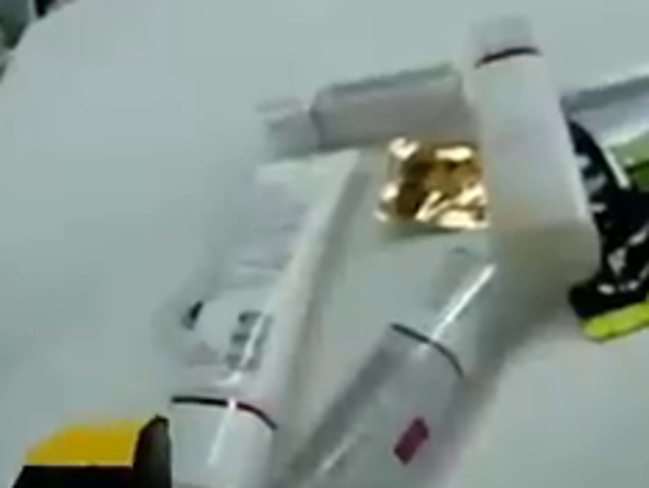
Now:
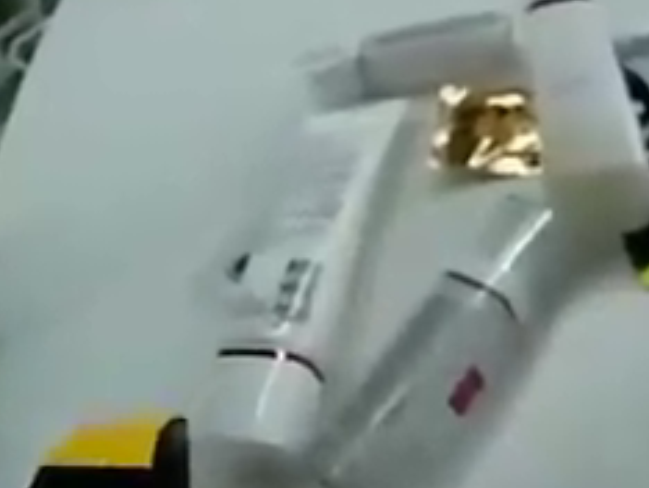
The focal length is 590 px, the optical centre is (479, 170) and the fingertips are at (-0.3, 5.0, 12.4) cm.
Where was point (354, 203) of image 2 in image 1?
[305, 255]
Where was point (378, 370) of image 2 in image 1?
[327, 419]
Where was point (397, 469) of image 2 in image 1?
out of view
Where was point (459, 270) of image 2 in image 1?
[404, 323]
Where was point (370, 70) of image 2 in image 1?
[324, 121]
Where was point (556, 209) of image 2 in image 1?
[499, 264]
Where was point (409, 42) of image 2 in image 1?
[362, 95]
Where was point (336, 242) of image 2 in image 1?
[287, 293]
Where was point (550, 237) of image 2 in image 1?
[494, 290]
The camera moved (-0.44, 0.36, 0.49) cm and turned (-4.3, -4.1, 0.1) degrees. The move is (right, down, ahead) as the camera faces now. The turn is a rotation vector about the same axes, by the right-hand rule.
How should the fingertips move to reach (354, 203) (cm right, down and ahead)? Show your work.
Match in image 1: (305, 255)
Lens distortion: small
Without the rotation = (305, 255) rotated by (4.3, 4.1, -0.1) degrees = (351, 209)
Shift in y = 209 - 203 = 6 px, too small to triangulate
Depth ≈ 24.2 cm
Right of the camera = (x - centre x) · depth / focal length = (354 - 479) · 24.2 / 590 = -5.1 cm
Down from the camera = (y - centre y) · depth / focal length = (203 - 170) · 24.2 / 590 = 1.4 cm
From the fingertips = (right, down, depth) - fingertips = (-5.1, 1.4, 24.2) - (-0.3, 5.0, 12.4) = (-4.8, -3.6, 11.8) cm
If I closed now, would that point be between the fingertips? no
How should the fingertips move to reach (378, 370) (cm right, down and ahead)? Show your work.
Match in image 1: (327, 419)
Lens distortion: too large to triangulate
Depth ≈ 17.6 cm
Right of the camera ≈ -3.2 cm
Down from the camera ≈ 6.3 cm
From the fingertips = (right, down, depth) - fingertips = (-3.2, 6.3, 17.6) - (-0.3, 5.0, 12.4) = (-2.9, 1.3, 5.2) cm
If I closed now, would that point be between the fingertips? no
